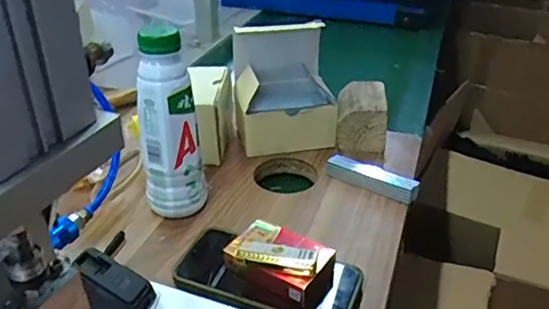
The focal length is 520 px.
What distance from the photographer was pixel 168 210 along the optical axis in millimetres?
564

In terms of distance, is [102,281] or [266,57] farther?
[266,57]

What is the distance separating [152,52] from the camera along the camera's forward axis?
1.635 feet

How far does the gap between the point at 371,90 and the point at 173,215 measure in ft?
1.024

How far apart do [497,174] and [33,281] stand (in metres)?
1.183

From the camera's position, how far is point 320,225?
580mm

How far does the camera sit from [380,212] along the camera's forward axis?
58.3 centimetres

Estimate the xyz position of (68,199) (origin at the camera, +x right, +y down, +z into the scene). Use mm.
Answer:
(-244, 53, 620)

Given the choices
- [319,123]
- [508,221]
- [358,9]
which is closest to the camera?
[319,123]

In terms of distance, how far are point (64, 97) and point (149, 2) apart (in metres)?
1.229

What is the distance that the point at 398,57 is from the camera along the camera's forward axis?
3.278ft

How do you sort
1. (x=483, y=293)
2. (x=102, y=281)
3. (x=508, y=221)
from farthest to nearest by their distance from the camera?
(x=508, y=221) → (x=483, y=293) → (x=102, y=281)

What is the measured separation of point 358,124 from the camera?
671mm

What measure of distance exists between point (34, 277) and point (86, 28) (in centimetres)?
83.7

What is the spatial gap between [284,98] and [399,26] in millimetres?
670

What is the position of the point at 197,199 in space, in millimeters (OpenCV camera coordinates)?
(-84, 49, 572)

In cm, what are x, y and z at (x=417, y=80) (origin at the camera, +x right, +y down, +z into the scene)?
(25.6, -13.3, 93.5)

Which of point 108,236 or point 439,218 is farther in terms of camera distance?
point 439,218

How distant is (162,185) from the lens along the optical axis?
0.553 metres

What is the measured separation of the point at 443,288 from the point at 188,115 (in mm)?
705

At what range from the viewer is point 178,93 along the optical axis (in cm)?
50.8

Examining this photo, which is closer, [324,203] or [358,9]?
[324,203]

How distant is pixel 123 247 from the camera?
1.795 ft
